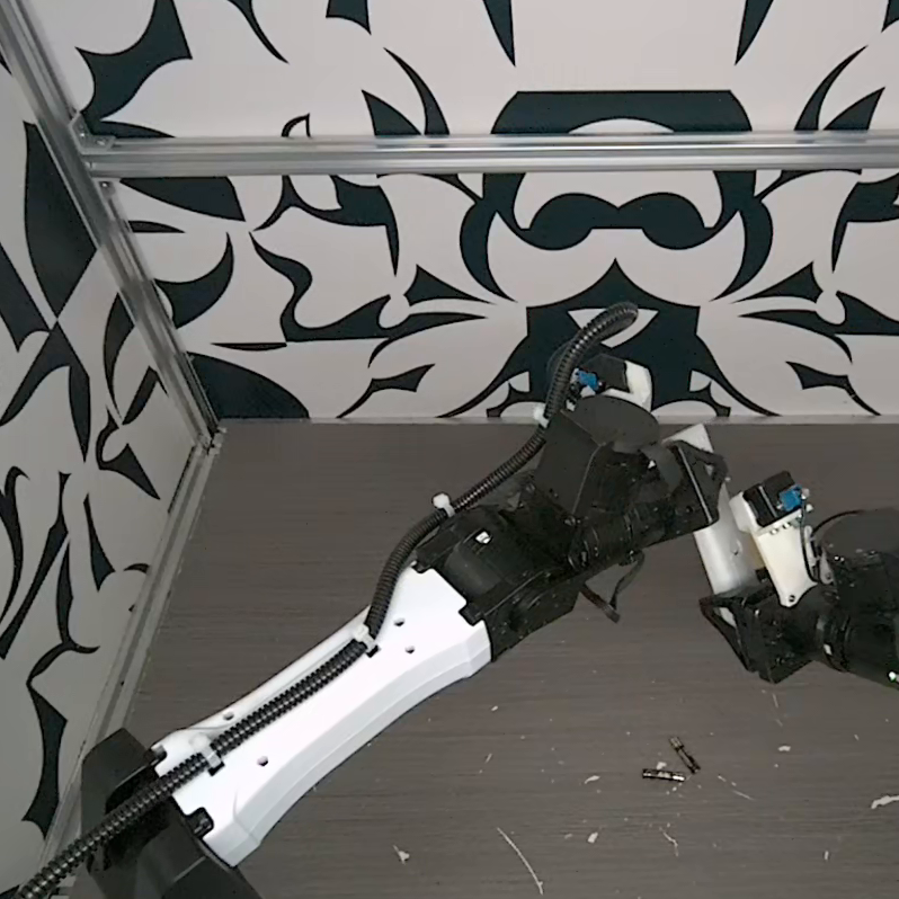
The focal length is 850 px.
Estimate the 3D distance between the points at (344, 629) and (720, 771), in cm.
55.3
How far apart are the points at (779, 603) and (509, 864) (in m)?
0.423
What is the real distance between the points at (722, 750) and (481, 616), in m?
0.526
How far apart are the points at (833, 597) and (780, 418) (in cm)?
71.0
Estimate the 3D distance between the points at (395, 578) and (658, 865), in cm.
50.7
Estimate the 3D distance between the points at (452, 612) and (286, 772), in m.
0.119
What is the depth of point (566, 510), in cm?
52.2
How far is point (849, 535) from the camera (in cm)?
53.4
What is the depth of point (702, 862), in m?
0.851
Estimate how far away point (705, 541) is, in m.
0.691
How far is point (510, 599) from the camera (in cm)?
49.5
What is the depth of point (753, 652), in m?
0.643
